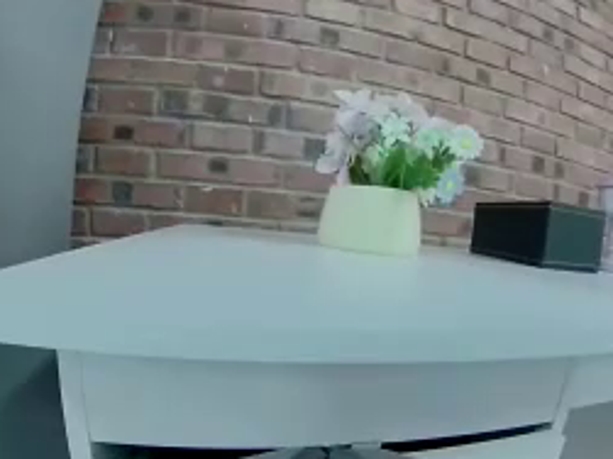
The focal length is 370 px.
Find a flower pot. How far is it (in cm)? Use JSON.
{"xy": [365, 220], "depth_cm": 41.8}
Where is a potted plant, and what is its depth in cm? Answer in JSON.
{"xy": [396, 159], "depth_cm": 39.3}
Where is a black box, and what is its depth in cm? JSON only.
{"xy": [538, 233], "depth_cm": 50.3}
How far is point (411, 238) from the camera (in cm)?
43.3
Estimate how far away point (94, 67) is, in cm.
58.2
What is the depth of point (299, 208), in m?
0.720
